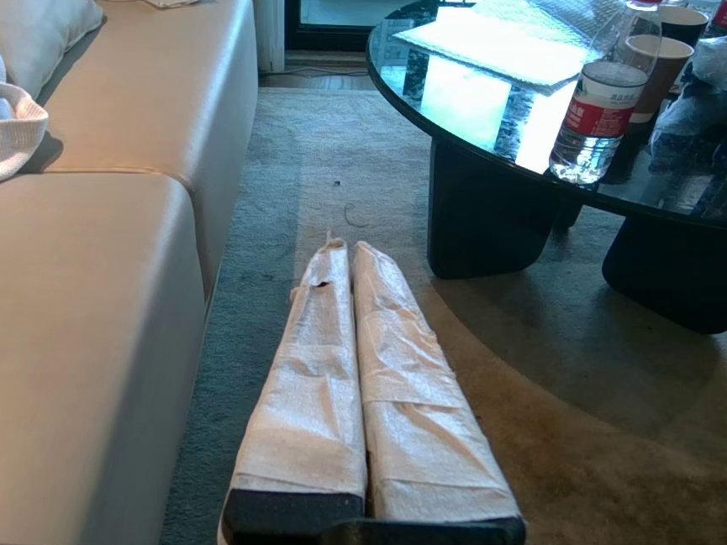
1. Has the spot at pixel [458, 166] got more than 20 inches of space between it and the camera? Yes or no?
Yes
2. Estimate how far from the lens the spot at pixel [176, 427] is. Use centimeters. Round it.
Approx. 59 centimeters
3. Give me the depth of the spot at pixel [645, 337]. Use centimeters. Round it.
Approx. 113 centimeters
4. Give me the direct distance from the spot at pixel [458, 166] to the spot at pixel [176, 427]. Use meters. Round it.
Approx. 0.67 meters
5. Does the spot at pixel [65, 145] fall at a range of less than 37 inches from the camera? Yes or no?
Yes
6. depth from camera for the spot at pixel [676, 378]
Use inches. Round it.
Approx. 42 inches
